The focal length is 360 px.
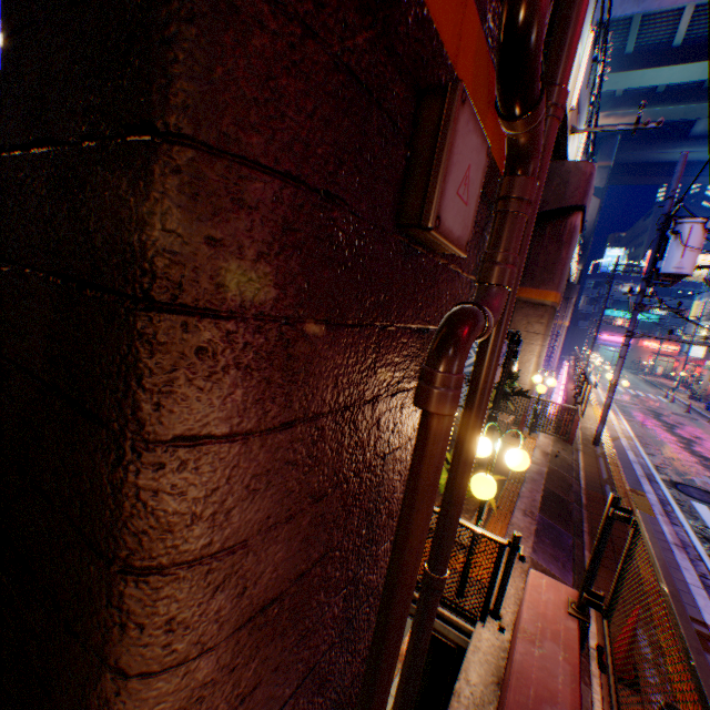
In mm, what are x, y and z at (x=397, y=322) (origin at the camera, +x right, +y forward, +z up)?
(225, 1873, 173)

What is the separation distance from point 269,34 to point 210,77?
0.65 feet

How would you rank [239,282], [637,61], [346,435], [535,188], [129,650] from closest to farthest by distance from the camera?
[239,282]
[129,650]
[346,435]
[535,188]
[637,61]

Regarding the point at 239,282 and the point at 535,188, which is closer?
the point at 239,282

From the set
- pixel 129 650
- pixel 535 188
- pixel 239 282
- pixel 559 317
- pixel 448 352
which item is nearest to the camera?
pixel 239 282

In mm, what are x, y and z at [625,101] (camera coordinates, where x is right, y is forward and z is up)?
(23006, 30234, 21589)

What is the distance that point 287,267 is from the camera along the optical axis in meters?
1.11

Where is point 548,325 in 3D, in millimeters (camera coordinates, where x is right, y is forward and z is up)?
(7093, 13008, 1077)

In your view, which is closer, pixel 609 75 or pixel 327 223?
pixel 327 223

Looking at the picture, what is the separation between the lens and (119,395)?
1.00m

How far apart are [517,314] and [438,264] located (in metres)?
12.4

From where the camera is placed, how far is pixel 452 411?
195 cm

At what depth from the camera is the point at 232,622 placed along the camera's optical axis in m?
1.31

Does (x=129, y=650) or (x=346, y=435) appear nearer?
(x=129, y=650)

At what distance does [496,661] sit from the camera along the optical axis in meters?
3.74

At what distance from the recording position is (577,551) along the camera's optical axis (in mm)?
6262

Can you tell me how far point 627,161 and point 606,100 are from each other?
13.6m

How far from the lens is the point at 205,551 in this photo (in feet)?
3.77

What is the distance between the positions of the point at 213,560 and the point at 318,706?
1.88 m

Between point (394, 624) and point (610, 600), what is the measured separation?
255 cm

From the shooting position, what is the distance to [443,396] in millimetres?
1921

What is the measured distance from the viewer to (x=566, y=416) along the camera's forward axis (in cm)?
1215

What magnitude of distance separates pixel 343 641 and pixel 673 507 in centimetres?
1124
